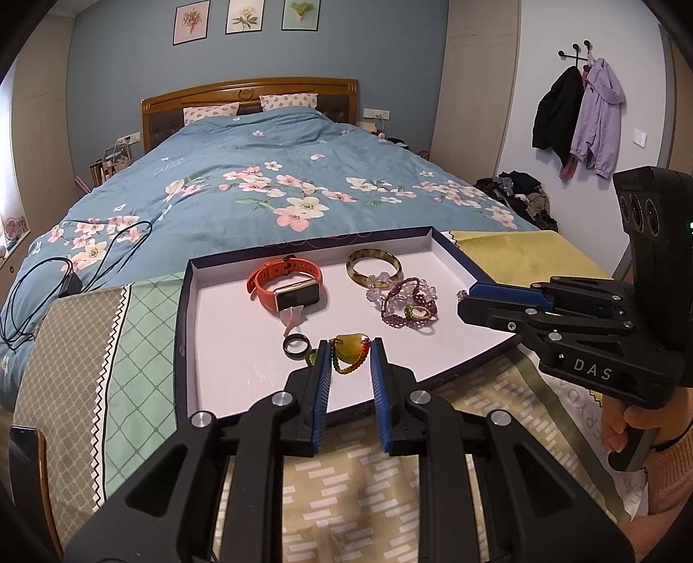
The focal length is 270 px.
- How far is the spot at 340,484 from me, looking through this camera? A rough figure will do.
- 13 centimeters
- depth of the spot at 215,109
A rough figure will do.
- 147 centimeters
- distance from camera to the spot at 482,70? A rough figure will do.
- 147 centimeters
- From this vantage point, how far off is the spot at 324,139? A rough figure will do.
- 145 centimeters
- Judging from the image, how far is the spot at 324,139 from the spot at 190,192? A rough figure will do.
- 112 centimeters
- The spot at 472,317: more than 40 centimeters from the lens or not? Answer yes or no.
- no
